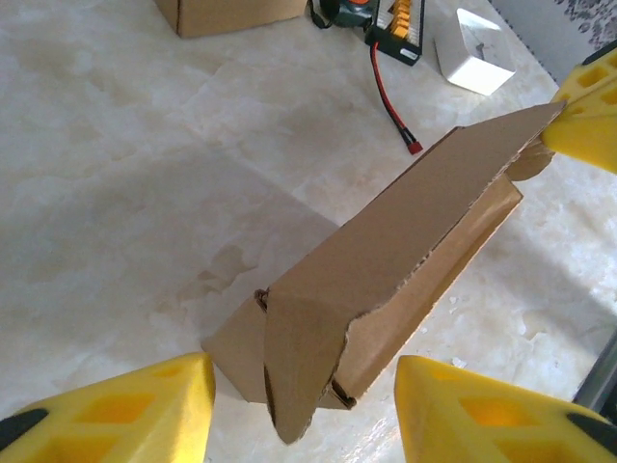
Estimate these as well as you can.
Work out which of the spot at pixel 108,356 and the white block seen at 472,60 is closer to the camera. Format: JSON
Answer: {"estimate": "spot at pixel 108,356"}
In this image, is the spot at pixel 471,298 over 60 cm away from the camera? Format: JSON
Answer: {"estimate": false}
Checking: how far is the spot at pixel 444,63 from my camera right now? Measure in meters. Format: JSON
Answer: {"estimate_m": 0.469}
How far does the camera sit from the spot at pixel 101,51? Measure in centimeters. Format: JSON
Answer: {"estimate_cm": 31.5}
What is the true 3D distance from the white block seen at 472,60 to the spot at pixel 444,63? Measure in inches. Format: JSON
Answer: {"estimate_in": 1.5}
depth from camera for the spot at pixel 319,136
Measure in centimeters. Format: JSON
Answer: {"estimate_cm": 36.6}
